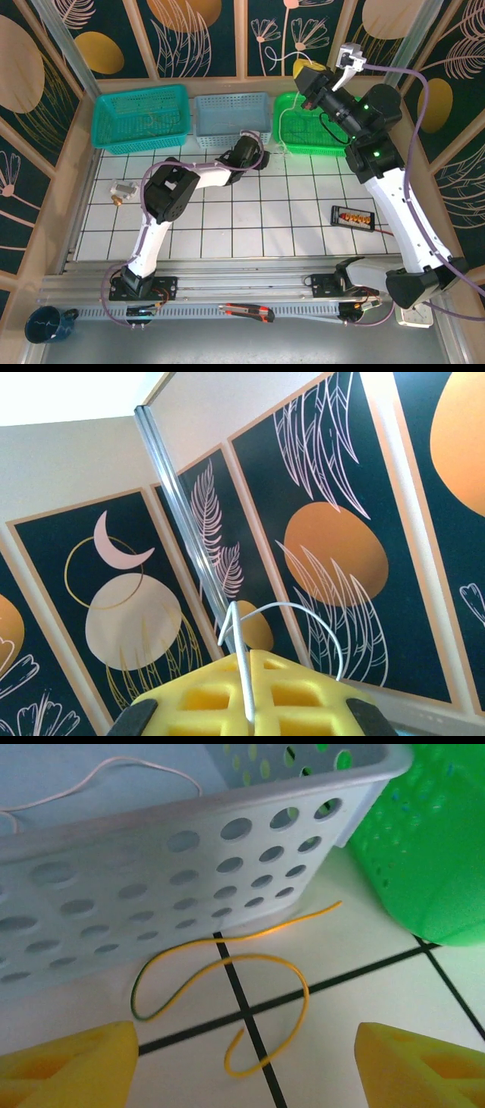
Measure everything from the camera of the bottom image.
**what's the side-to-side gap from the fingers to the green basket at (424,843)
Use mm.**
right: 69 millimetres

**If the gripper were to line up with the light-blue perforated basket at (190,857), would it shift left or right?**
left

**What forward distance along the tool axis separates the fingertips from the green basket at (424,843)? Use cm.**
~4.8 centimetres

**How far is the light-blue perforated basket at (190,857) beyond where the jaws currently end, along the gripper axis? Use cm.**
~1.3 centimetres

